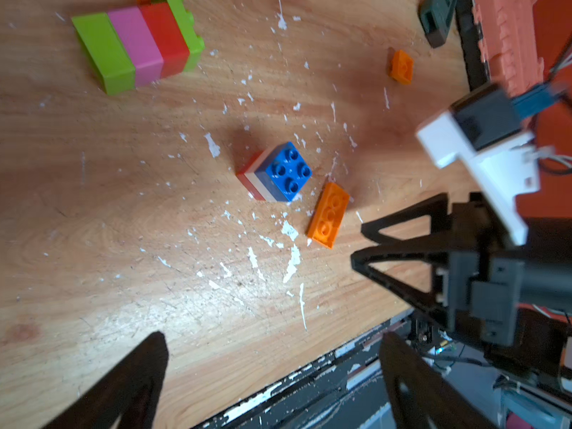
> the depth at the small orange lego brick at pixel (326, 221)?
The depth is 268 millimetres.
> Please say distance from gripper finger tip until the blue brick at pixel (283, 173).
About 109 millimetres.
> sideways move needed to align with the small orange lego brick at pixel (326, 221)?
Estimate: 61 millimetres right.
